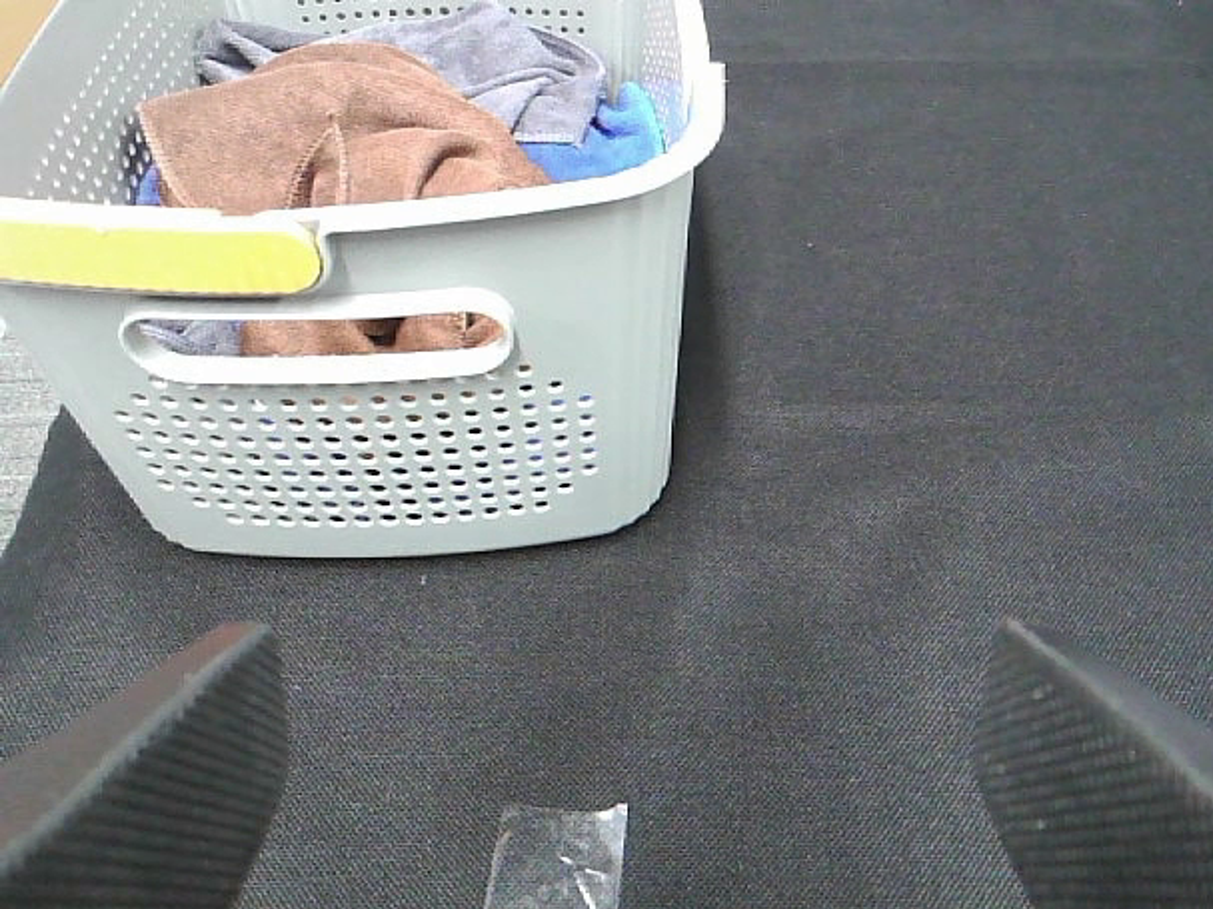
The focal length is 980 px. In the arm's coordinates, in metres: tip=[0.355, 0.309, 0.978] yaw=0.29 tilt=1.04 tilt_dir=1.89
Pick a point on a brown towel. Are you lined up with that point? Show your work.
Brown towel: pixel (342, 150)
Going straight down, the gripper lands: below the image
Offset right in the image ≈ -0.115 m
Offset up in the image ≈ 0.274 m
Image right, in the arm's axes = (cos(yaw), sin(yaw)) = (cos(0.29), sin(0.29)) = (0.958, 0.286)
Image up, in the arm's axes = (-sin(yaw), cos(yaw)) = (-0.286, 0.958)
Move = offset right × image right + offset up × image up = -0.115 × (0.958, 0.286) + 0.274 × (-0.286, 0.958) = (-0.189, 0.230) m
Target = tip + move = (0.355, 0.309) + (-0.189, 0.230) = (0.166, 0.539) m
Distance to move = √((-0.189)² + 0.230²) = 0.298 m
Lined up (within 0.02 m)? 0.298 ≥ 0.02, so no
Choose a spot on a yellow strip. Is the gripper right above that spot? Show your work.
Yellow strip: pixel (160, 254)
Going straight down, the gripper lands: below the image
Offset right in the image ≈ -0.133 m
Offset up in the image ≈ 0.162 m
Image right, in the arm's axes = (cos(yaw), sin(yaw)) = (cos(0.29), sin(0.29)) = (0.958, 0.286)
Image up, in the arm's axes = (-sin(yaw), cos(yaw)) = (-0.286, 0.958)
Move = offset right × image right + offset up × image up = -0.133 × (0.958, 0.286) + 0.162 × (-0.286, 0.958) = (-0.174, 0.117) m
Target = tip + move = (0.355, 0.309) + (-0.174, 0.117) = (0.181, 0.426) m
Distance to move = √((-0.174)² + 0.117²) = 0.210 m
Lined up (within 0.02 m)? 0.210 ≥ 0.02, so no
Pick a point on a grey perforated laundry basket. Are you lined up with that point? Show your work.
Grey perforated laundry basket: pixel (500, 222)
Going straight down, the gripper lands: below the image
Offset right in the image ≈ -0.040 m
Offset up in the image ≈ 0.175 m
Image right, in the arm's axes = (cos(yaw), sin(yaw)) = (cos(0.29), sin(0.29)) = (0.958, 0.286)
Image up, in the arm's axes = (-sin(yaw), cos(yaw)) = (-0.286, 0.958)
Move = offset right × image right + offset up × image up = -0.040 × (0.958, 0.286) + 0.175 × (-0.286, 0.958) = (-0.088, 0.156) m
Target = tip + move = (0.355, 0.309) + (-0.088, 0.156) = (0.267, 0.465) m
Distance to move = √((-0.088)² + 0.156²) = 0.179 m
Lined up (within 0.02 m)? 0.179 ≥ 0.02, so no
